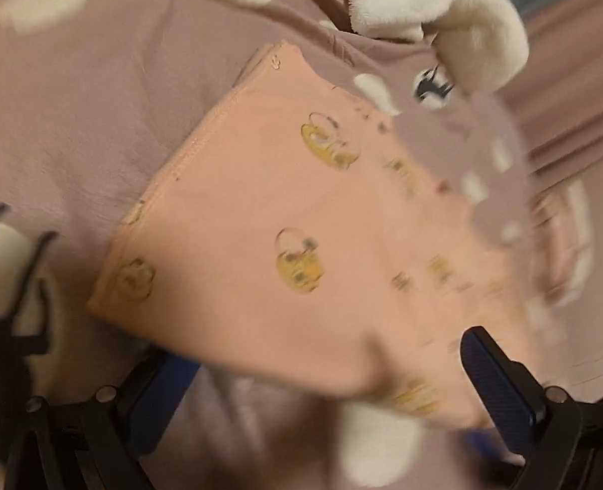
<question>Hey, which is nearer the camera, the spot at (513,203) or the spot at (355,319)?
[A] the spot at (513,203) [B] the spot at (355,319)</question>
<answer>[B] the spot at (355,319)</answer>
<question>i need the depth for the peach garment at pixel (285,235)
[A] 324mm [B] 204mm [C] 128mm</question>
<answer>[C] 128mm</answer>
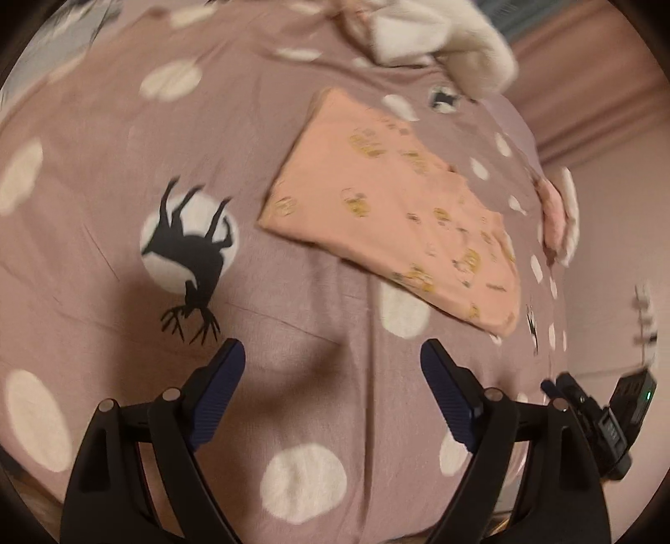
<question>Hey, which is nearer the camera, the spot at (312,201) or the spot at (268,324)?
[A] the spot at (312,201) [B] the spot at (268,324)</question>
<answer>[B] the spot at (268,324)</answer>
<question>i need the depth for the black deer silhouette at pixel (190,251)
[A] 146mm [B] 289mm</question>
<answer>[A] 146mm</answer>
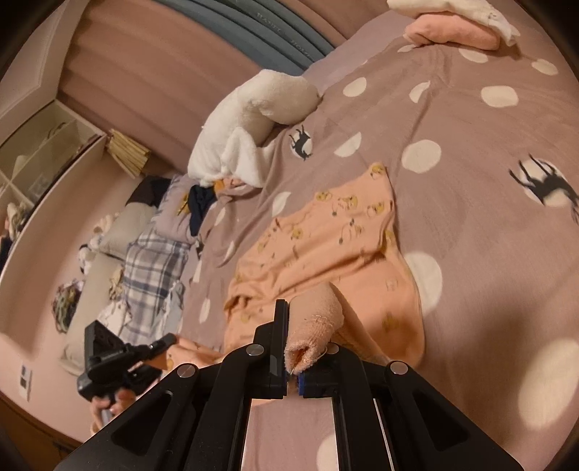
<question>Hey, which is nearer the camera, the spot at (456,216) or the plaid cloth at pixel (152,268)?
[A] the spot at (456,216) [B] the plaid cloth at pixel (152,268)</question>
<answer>[A] the spot at (456,216)</answer>
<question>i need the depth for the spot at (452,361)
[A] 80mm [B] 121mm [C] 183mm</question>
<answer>[B] 121mm</answer>
